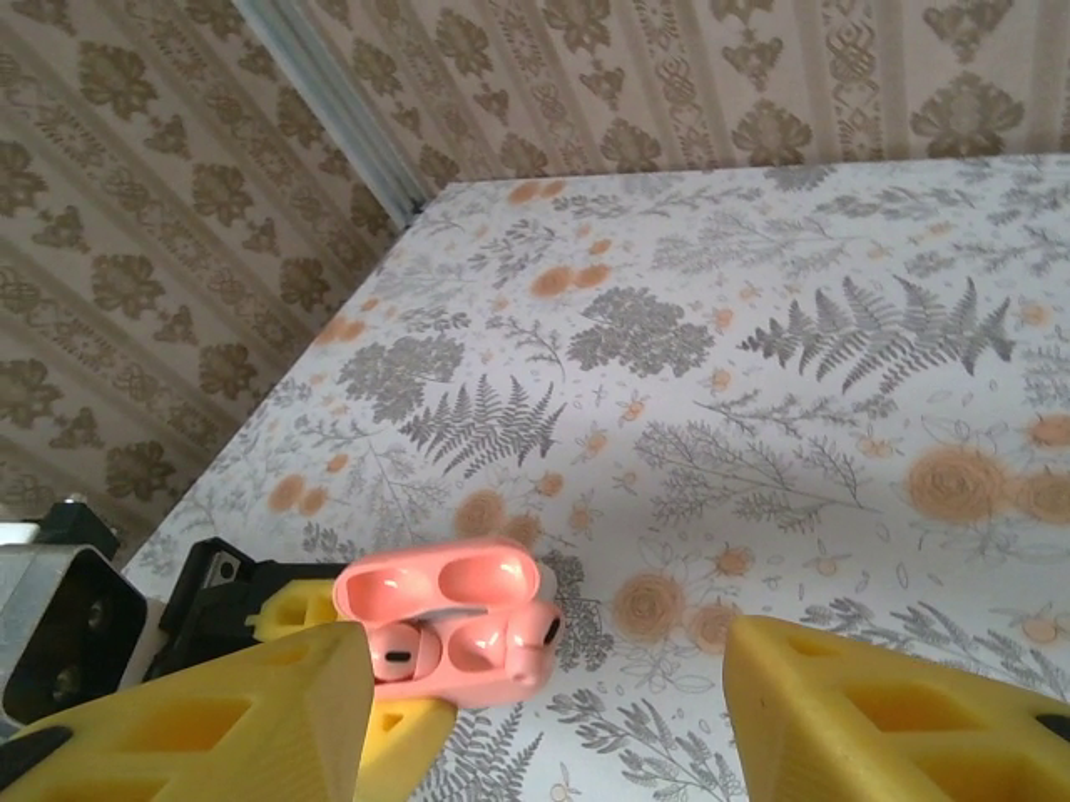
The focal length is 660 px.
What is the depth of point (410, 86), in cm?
72.8
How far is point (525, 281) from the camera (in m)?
0.62
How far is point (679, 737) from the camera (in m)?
0.32
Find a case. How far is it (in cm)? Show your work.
Pixel: (453, 627)
Endpoints: (438, 547), (460, 706)
Apparent size = sqrt((460 - 438)^2 + (706 - 547)^2) = 161 px
Real size ≈ 4.6 cm
Depth = focal length * real size / apparent size = 660 * 4.6 / 161 = 18.9 cm
